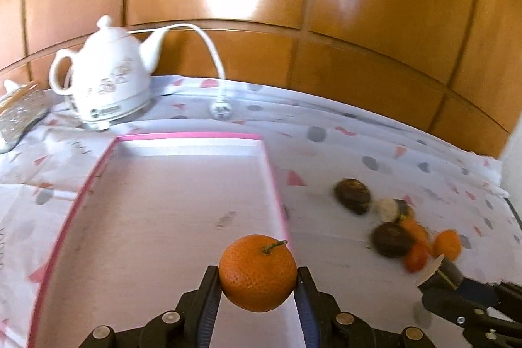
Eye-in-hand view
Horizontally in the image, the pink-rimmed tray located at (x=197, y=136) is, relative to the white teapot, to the right.
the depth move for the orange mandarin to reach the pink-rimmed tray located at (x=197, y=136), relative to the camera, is farther
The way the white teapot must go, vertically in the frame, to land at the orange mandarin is down.
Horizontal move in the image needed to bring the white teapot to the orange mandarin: right.
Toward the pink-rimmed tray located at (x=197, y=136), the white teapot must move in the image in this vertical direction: down.
